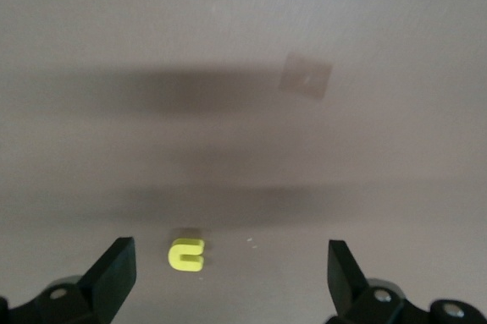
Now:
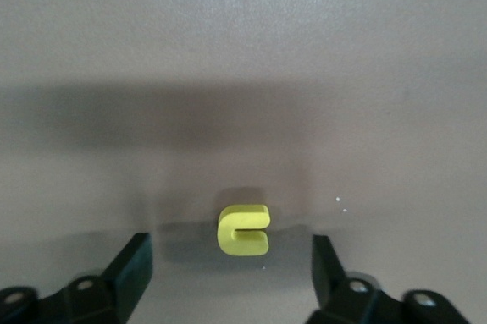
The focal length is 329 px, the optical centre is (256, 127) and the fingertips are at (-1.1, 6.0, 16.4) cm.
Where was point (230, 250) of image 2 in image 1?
[176, 266]
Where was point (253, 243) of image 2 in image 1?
[192, 263]
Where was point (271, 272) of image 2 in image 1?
[206, 281]
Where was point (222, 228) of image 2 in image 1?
[172, 252]
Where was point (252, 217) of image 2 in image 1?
[191, 248]
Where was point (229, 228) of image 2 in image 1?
[176, 253]
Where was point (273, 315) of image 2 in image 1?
[208, 309]
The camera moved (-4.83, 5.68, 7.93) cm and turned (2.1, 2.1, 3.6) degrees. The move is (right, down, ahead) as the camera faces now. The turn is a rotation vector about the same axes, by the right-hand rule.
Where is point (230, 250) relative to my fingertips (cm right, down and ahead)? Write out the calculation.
Same point in image 1: (176, 266)
Lens distortion: small
Without the rotation = (176, 266) rotated by (-2.1, -2.1, -3.6) degrees = (171, 287)
Shift in x = 171 - 230 = -59 px
Pixels from centre = 171 - 256 = -85 px
Depth = (focal length * move right - pixels from centre * move ahead) / shift = (329 * (-4.83) - (-85) * 7.93) / (-59) = (-1589.07 - (-674.05)) / (-59) = -915.02 / (-59) = 15.5 cm
Right of the camera = (x - centre x) * depth / focal length = (230 - 256) * 15.5 / 329 = -1.2 cm
Down from the camera = (y - centre y) * depth / focal length = (250 - 127) * 15.5 / 329 = 5.8 cm
From the fingertips = (right, down, depth) - fingertips = (-1.2, 5.8, 15.5) - (-1.1, 6.0, 16.4) = (-0.1, -0.2, -0.9) cm
Is that point where the fingertips would close? yes
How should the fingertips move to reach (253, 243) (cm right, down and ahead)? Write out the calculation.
Same point in image 1: (192, 263)
Lens distortion: small
Without the rotation = (192, 263) rotated by (-2.1, -2.1, -3.6) degrees = (188, 283)
Shift in x = 188 - 253 = -65 px
Pixels from centre = 188 - 256 = -68 px
Depth = (focal length * move right - pixels from centre * move ahead) / shift = (329 * (-4.83) - (-68) * 7.93) / (-65) = (-1589.07 - (-539.24)) / (-65) = -1049.83 / (-65) = 16.2 cm
Right of the camera = (x - centre x) * depth / focal length = (253 - 256) * 16.2 / 329 = -0.1 cm
Down from the camera = (y - centre y) * depth / focal length = (243 - 127) * 16.2 / 329 = 5.7 cm
From the fingertips = (right, down, depth) - fingertips = (-0.1, 5.7, 16.2) - (-1.1, 6.0, 16.4) = (1.0, -0.3, -0.2) cm
Is that point where the fingertips would close? yes
